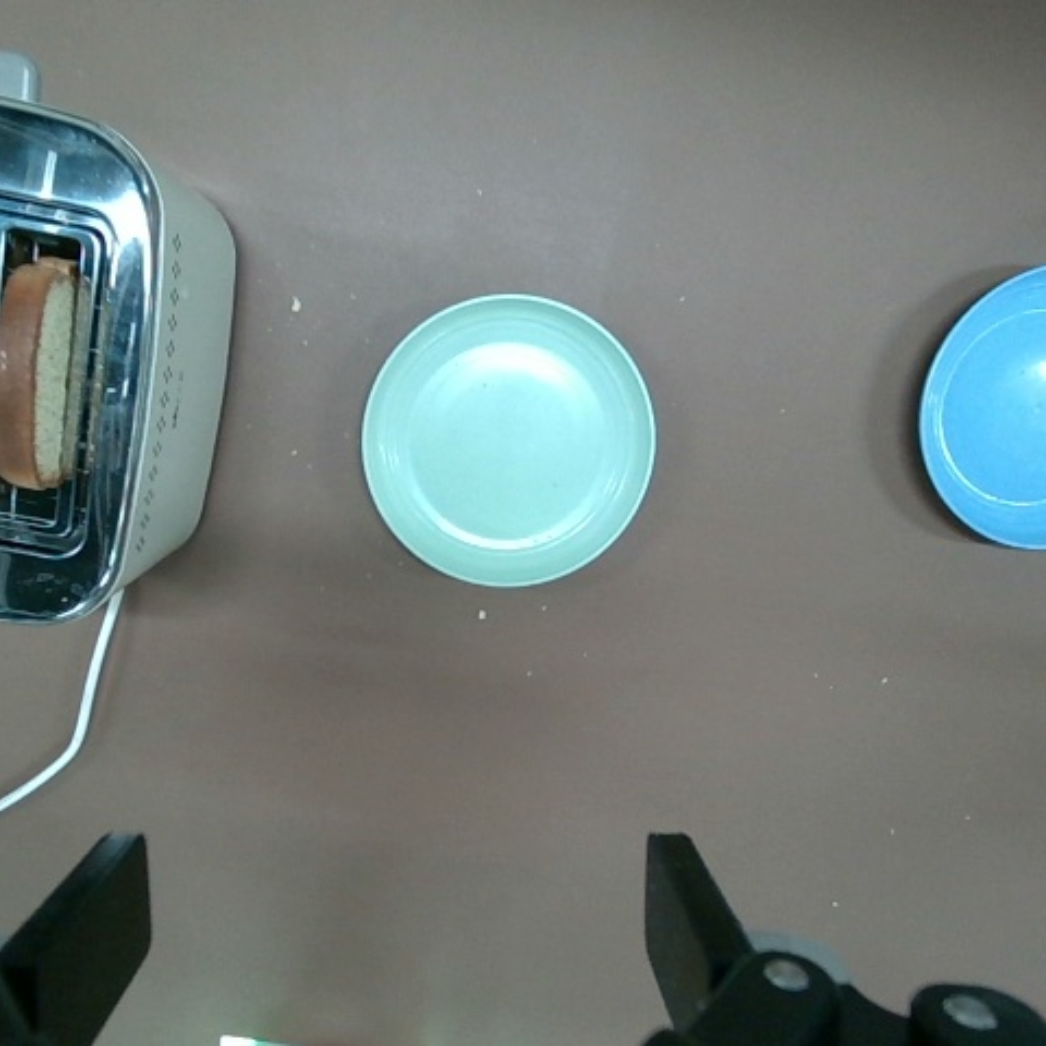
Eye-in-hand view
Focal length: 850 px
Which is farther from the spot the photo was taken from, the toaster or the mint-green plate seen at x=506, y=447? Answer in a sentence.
It's the mint-green plate.

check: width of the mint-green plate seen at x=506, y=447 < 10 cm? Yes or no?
No.

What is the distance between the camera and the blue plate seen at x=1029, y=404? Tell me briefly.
Looks like 59.8 cm.

